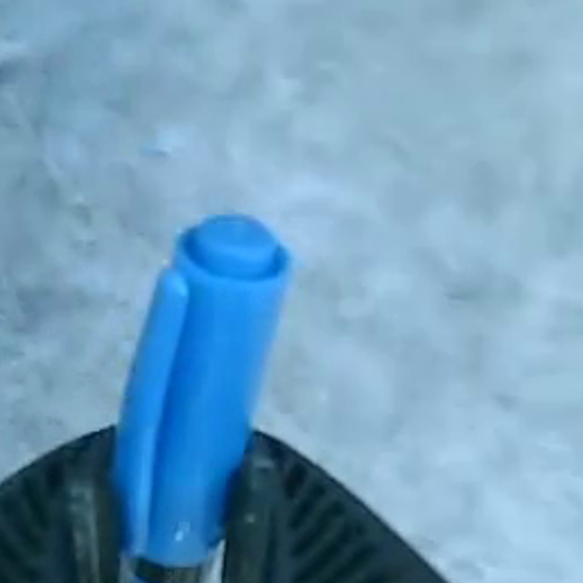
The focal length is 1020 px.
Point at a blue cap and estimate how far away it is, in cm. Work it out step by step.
Location: (186, 425)
Opposite edges: (133, 373), (255, 403)
Size in the image = sqrt((255 - 133)^2 + (403 - 373)^2) = 126 px
Actual size: about 1.5 cm
Distance = focal length * actual size / size in the image = 1020 * 1.5 / 126 = 12.1 cm
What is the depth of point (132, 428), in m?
0.119
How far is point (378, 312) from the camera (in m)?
0.178
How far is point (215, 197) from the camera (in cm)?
16.9
